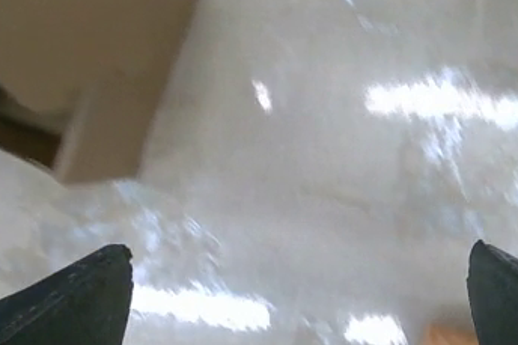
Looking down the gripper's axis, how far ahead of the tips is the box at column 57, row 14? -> 84 mm
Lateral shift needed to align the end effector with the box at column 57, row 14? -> 79 mm left
